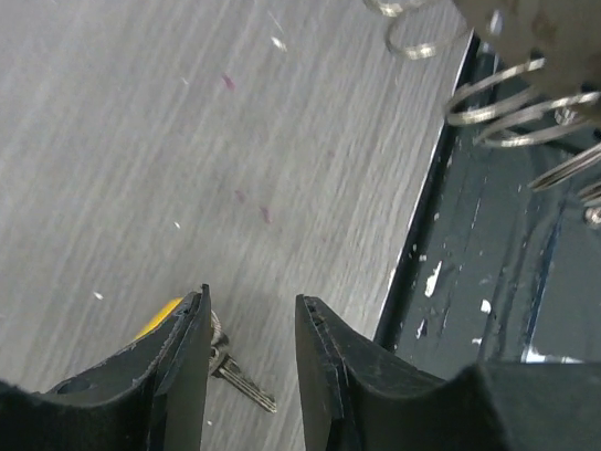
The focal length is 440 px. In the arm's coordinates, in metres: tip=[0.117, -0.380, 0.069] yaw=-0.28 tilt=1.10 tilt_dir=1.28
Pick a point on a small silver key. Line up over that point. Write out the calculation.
Small silver key: pixel (242, 380)
Where the gripper would land: (253, 318)
Offset right in the picture: about -0.004 m
Offset up in the picture: about -0.028 m
Picture right, in the arm's axes = (cos(yaw), sin(yaw)) = (cos(-0.28), sin(-0.28)) = (0.961, -0.276)
Picture up, in the arm's axes = (-sin(yaw), cos(yaw)) = (0.276, 0.961)
Move = offset right * picture right + offset up * picture up = -0.004 * (0.961, -0.276) + (-0.028) * (0.276, 0.961) = (-0.012, -0.026) m
Goal = tip + move = (0.117, -0.380) + (-0.012, -0.026) = (0.105, -0.406) m
Length of the move = sqrt((-0.012)^2 + (-0.026)^2) = 0.029 m
Lined up already (within 0.02 m)? 0.029 >= 0.02, so no
